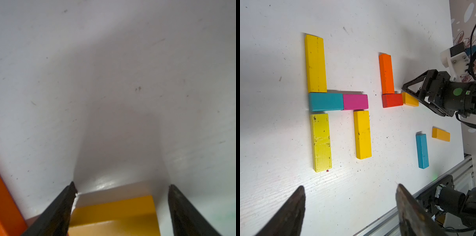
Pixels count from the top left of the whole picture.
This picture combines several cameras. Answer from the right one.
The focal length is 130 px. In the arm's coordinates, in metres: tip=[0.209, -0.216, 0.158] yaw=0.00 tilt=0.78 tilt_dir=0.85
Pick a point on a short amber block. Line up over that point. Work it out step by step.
Short amber block: at (410, 99)
Spot straight below the gripper: (301, 156)
Gap right in the picture ≈ 0.268 m
Gap up in the picture ≈ 0.112 m
Picture right, in the arm's axes = (cos(yaw), sin(yaw)) = (cos(0.00), sin(0.00)) = (1.000, 0.000)
Picture up, in the arm's axes = (-sin(yaw), cos(yaw)) = (0.000, 1.000)
Move = gap right × picture right + gap up × picture up = 0.268 × (1.000, 0.000) + 0.112 × (0.000, 1.000) = (0.268, 0.112) m
Target = tip + move = (0.209, -0.216) + (0.268, 0.112) = (0.477, -0.104) m
Distance to move = √(0.268² + 0.112²) = 0.290 m
Already lined up (within 0.02 m)? 0.290 ≥ 0.02, so no
